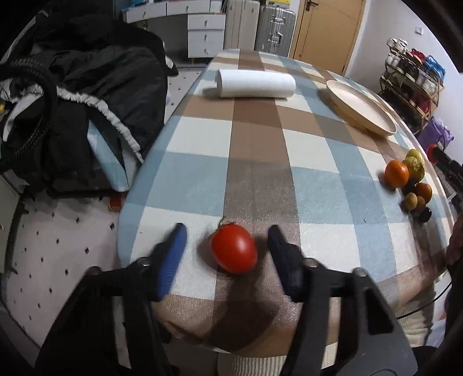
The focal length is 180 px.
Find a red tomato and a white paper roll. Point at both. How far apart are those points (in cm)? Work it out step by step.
Red tomato: pixel (233, 249), depth ≈ 10.0 cm
White paper roll: pixel (256, 84), depth ≈ 23.2 cm
Offset across the image ≈ 18.7 cm
Depth offset = 23.2 − 10.0 = 13.2 cm
Distance = √(offset across the image² + depth offset²) = √(18.7² + 13.2²) = 22.9 cm
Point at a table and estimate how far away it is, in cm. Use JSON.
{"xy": [255, 139], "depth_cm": 18.8}
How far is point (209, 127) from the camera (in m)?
0.193
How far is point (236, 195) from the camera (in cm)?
14.4
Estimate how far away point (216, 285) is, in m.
0.105
